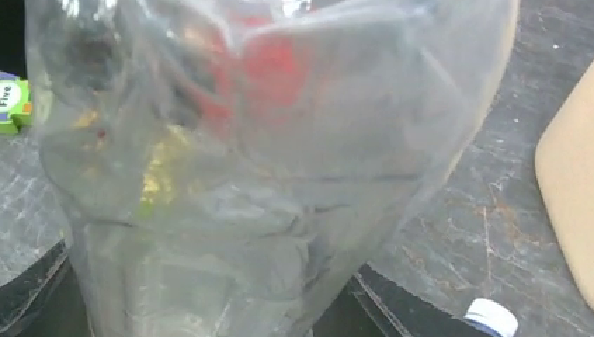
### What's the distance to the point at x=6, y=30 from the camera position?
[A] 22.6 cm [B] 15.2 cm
[B] 15.2 cm

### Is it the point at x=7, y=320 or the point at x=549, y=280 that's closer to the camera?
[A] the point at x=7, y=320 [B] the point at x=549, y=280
[A] the point at x=7, y=320

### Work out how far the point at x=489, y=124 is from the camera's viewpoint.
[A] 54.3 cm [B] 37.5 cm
[A] 54.3 cm

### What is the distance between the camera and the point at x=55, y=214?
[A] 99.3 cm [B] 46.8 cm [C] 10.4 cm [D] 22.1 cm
[B] 46.8 cm

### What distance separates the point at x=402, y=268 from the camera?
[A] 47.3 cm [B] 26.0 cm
[A] 47.3 cm

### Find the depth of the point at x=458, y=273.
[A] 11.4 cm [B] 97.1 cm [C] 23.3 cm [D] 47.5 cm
[D] 47.5 cm

